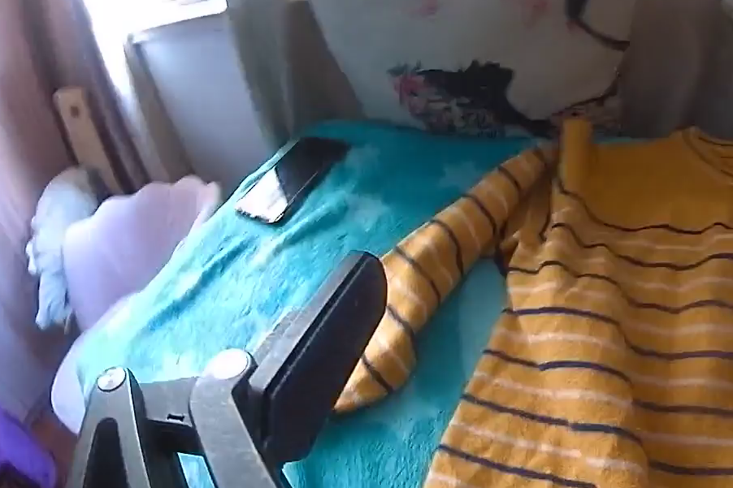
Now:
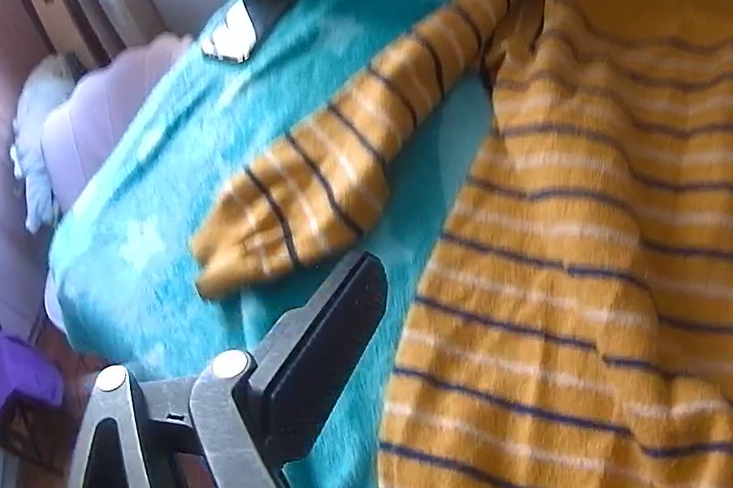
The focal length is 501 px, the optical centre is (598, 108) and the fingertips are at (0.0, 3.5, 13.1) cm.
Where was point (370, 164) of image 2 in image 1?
[398, 333]
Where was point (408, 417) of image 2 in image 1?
out of view
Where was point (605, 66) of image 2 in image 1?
[605, 252]
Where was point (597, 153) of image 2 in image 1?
[597, 331]
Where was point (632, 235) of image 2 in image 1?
[627, 398]
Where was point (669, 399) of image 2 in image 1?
out of view
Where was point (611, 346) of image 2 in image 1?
[608, 486]
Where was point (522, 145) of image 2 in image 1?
[533, 324]
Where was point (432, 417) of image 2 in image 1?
out of view
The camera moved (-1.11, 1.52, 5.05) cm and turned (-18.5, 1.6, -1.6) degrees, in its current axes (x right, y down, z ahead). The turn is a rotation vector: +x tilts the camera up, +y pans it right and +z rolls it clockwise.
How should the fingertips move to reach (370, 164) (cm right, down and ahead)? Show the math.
In image 1: (398, 333)
Lens distortion: too large to triangulate
Depth by eye ~ 27.1 cm
Right of the camera ~ -13.4 cm
Down from the camera ~ 3.3 cm
From the fingertips = (right, down, depth) - fingertips = (-13.4, 3.3, 27.1) - (0.0, 3.5, 13.1) = (-13.4, -0.2, 14.0) cm
Is that point where the fingertips would close? no
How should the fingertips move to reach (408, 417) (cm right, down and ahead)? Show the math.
In image 1: out of view, so can't triangulate
Depth by eye ~ 18.4 cm
Right of the camera ~ -8.7 cm
Down from the camera ~ 14.1 cm
From the fingertips = (right, down, depth) - fingertips = (-8.7, 14.1, 18.4) - (0.0, 3.5, 13.1) = (-8.7, 10.6, 5.3) cm
Is that point where the fingertips would close? no
